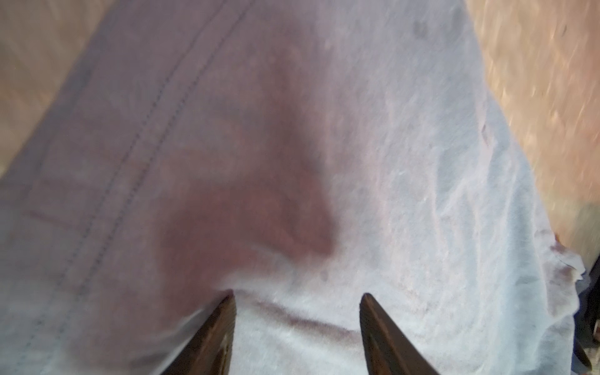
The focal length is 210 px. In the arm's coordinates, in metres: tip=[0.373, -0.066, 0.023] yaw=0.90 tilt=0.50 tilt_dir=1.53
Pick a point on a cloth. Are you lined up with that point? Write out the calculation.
Cloth: pixel (273, 150)
Where the gripper would land: (285, 288)
Gap right in the image ≈ -0.004 m
Gap up in the image ≈ 0.065 m
Image right, in the arm's axes = (cos(yaw), sin(yaw)) = (cos(0.90), sin(0.90)) = (0.622, 0.783)
Image up, in the arm's axes = (-sin(yaw), cos(yaw)) = (-0.783, 0.622)
Move = gap right × image right + gap up × image up = -0.004 × (0.622, 0.783) + 0.065 × (-0.783, 0.622) = (-0.053, 0.037) m
New position = tip + move = (0.373, -0.066) + (-0.053, 0.037) = (0.320, -0.029) m
Distance to move = √((-0.053)² + 0.037²) = 0.065 m
Lined up (within 0.02 m)? 0.065 ≥ 0.02, so no
